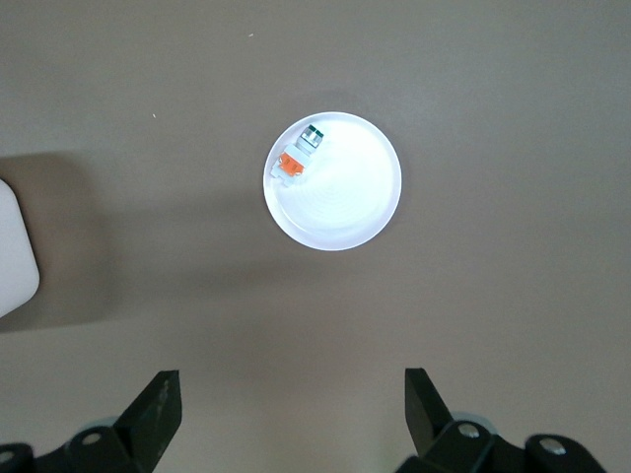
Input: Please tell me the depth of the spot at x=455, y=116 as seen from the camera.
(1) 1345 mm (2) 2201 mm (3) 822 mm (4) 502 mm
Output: (4)
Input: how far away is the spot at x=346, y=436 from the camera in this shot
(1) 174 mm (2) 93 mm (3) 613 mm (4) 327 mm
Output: (3)
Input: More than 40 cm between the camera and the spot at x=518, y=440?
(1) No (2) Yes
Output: (2)
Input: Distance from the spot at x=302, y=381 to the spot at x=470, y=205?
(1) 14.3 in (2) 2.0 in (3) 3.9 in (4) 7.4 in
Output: (1)
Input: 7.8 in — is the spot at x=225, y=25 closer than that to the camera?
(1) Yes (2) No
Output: (2)
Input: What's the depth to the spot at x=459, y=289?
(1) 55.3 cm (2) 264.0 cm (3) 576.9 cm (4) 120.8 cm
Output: (1)
